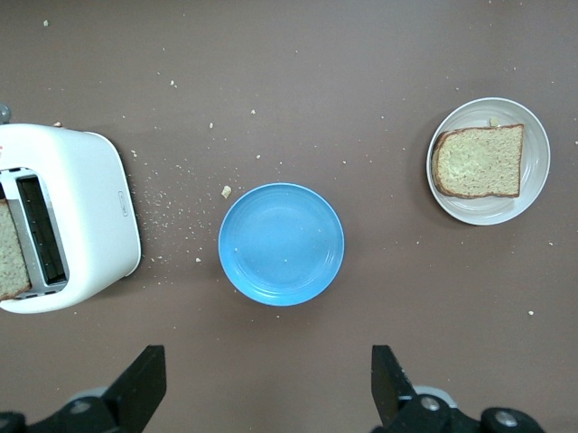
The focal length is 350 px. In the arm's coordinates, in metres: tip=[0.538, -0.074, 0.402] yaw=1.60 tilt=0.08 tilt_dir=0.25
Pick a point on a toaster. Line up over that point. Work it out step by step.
Toaster: pixel (86, 217)
Where the gripper would land: (281, 218)
Offset right in the image ~ -0.231 m
Offset up in the image ~ 0.028 m
Image right, in the arm's axes = (cos(yaw), sin(yaw)) = (cos(1.60), sin(1.60)) = (-0.029, 1.000)
Image up, in the arm's axes = (-sin(yaw), cos(yaw)) = (-1.000, -0.029)
Move = offset right * image right + offset up * image up = -0.231 * (-0.029, 1.000) + 0.028 * (-1.000, -0.029) = (-0.021, -0.232) m
Goal = tip + move = (0.538, -0.074) + (-0.021, -0.232) = (0.517, -0.306) m
Length of the move = sqrt((-0.021)**2 + (-0.232)**2) = 0.233 m
Already lined up (within 0.02 m)? 0.233 >= 0.02, so no
